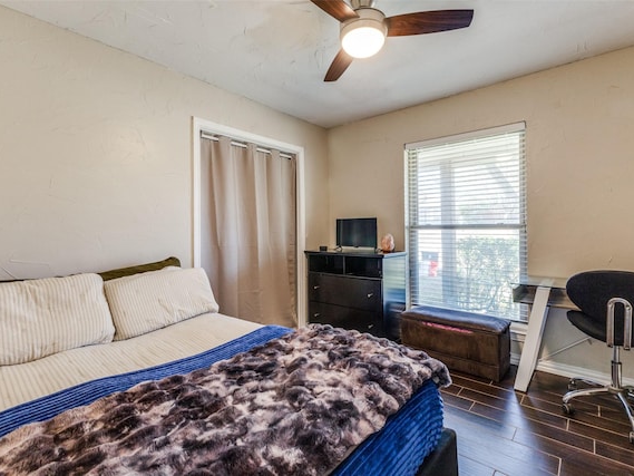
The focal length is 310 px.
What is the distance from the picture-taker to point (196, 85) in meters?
2.65

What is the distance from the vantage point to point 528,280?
2.58 m

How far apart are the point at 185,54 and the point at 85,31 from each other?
607mm

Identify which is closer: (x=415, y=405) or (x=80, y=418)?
(x=80, y=418)

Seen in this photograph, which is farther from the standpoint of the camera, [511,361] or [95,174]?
[511,361]

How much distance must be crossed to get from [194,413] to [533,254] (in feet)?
9.33

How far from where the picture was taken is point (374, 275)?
3.00 m

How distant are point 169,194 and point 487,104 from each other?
2918mm

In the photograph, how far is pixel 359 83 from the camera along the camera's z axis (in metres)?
2.74

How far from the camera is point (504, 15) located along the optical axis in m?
1.90

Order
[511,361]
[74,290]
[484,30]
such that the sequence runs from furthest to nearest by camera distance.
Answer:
[511,361] > [484,30] > [74,290]

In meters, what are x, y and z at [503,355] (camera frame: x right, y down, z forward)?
(1.45, 0.91, 2.41)

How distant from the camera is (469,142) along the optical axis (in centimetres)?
296

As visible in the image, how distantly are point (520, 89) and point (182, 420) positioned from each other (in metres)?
3.34

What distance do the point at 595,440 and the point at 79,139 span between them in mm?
3568

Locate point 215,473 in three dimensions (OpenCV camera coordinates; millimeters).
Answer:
(-227, 527, 691)

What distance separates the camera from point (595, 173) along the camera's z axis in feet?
7.82

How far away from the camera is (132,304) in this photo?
179 cm

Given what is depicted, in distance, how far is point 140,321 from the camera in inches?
70.0

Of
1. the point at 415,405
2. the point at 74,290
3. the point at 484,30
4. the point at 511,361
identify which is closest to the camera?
the point at 415,405

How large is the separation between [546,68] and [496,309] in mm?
2080

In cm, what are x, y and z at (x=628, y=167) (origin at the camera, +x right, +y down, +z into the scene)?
(229, -52, 227)

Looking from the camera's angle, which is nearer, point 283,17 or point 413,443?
point 413,443
